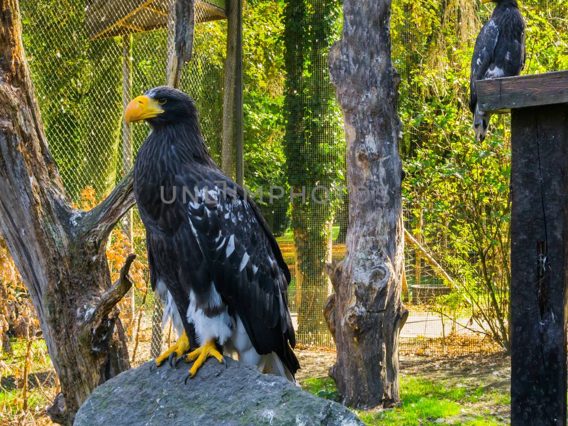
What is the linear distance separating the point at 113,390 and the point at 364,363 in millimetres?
3290

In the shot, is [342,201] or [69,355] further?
[342,201]

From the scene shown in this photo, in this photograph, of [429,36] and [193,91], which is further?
[429,36]

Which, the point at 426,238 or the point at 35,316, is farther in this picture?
the point at 426,238

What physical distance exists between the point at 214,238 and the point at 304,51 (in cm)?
602

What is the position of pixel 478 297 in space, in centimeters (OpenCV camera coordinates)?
(218, 94, 779)

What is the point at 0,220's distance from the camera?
11.9 feet

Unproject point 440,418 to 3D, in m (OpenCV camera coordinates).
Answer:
(1.23, 1.61, 5.48)

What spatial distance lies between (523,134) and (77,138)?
4.13 metres

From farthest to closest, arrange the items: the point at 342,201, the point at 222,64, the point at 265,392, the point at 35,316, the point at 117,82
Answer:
the point at 342,201, the point at 222,64, the point at 117,82, the point at 35,316, the point at 265,392

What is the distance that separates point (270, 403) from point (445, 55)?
8374 mm

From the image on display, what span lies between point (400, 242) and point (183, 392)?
3534 millimetres

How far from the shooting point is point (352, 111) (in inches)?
227

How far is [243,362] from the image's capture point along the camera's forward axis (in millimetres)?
2745

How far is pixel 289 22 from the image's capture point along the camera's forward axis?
338 inches

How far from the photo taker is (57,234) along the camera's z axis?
11.6 ft

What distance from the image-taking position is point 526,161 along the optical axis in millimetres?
2766

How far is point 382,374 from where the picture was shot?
5.76m

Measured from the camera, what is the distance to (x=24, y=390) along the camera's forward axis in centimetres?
519

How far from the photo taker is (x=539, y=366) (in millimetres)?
2748

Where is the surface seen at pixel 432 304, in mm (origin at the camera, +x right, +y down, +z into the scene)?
(1764, 1087, 8245)

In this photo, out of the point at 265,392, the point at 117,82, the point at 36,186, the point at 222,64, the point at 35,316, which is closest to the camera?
the point at 265,392

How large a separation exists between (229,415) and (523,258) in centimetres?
131
